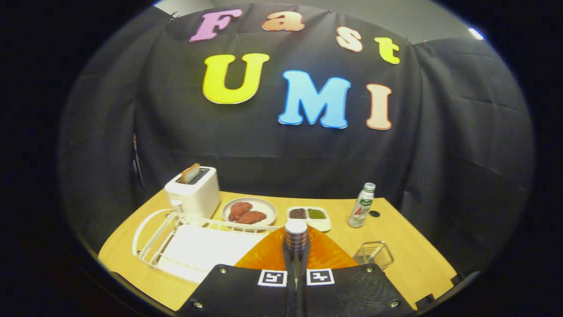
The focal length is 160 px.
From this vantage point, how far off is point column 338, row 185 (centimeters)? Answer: 90.0
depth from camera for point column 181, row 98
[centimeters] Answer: 69.4
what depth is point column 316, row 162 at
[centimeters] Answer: 85.4
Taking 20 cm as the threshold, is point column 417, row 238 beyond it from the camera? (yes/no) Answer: yes
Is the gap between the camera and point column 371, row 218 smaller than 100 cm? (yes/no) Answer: yes
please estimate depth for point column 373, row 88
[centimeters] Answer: 76.6
